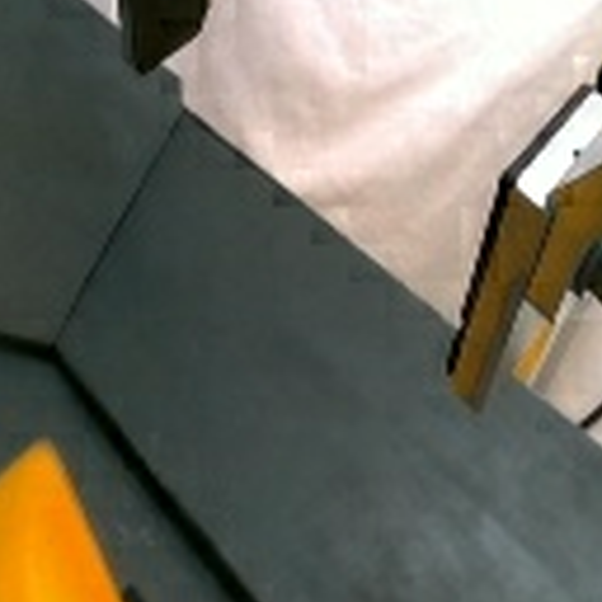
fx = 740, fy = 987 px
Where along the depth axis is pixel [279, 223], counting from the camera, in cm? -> That's 53.6 cm.
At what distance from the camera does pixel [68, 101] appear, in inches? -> 19.9 in, roughly.
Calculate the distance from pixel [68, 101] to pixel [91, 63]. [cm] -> Best guess: 3.9 cm.
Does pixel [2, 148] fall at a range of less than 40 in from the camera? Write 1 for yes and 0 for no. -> 1
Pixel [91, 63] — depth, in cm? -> It's 53.2 cm away.
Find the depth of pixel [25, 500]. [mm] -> 146 mm from the camera.
